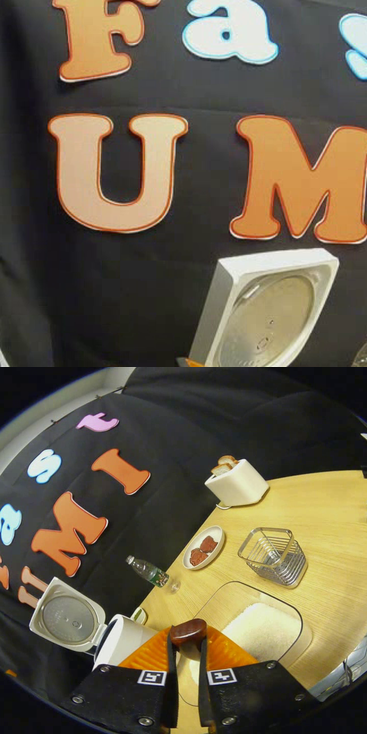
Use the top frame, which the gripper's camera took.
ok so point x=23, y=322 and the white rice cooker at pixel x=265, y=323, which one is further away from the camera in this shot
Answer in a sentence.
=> Checking point x=23, y=322 against the white rice cooker at pixel x=265, y=323, the farther from the camera turns out to be point x=23, y=322.
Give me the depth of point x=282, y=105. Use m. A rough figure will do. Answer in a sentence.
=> Seen from the camera, point x=282, y=105 lies at a depth of 0.81 m.
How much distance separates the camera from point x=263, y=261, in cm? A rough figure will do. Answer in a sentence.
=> The estimated depth of point x=263, y=261 from the camera is 42 cm.
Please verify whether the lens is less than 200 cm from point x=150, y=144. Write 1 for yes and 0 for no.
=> 1
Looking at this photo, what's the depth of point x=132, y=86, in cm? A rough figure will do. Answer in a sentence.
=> The camera sees point x=132, y=86 at a depth of 79 cm.
